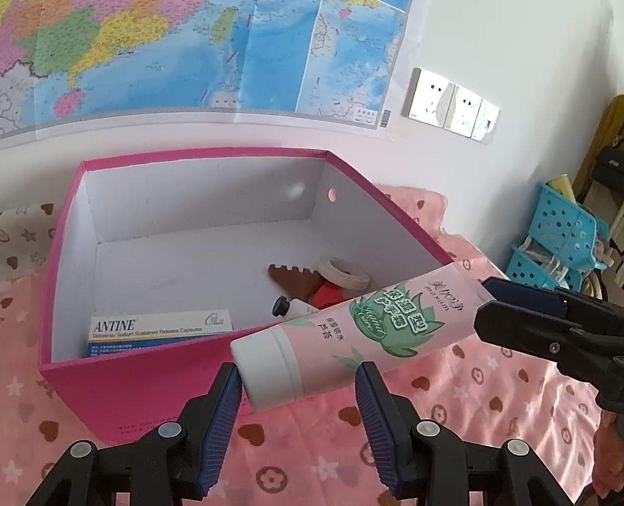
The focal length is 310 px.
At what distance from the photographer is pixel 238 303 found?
0.288m

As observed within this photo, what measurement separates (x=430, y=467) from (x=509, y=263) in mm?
967

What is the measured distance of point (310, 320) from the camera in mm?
129

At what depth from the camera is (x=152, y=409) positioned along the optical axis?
0.145 metres

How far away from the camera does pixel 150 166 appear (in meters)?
0.287

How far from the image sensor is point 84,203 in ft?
0.807

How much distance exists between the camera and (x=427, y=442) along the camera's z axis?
0.067 m

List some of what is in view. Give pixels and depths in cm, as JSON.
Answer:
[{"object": "soft pink tube", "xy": [364, 333], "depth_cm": 12.6}, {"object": "pink box", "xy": [136, 389], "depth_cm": 12.8}]

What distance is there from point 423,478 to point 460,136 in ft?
1.905

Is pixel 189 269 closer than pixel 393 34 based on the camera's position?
Yes

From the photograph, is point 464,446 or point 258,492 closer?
point 464,446

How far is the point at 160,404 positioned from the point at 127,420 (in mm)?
28

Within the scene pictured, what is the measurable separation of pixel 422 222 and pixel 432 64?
11.16 inches

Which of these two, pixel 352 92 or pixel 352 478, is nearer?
pixel 352 478

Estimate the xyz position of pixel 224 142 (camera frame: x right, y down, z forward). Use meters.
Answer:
(-0.105, -0.138, 0.357)

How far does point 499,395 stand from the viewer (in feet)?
0.853

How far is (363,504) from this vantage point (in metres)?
0.162

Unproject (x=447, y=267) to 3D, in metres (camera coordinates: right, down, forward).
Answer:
(0.078, 0.007, 0.169)
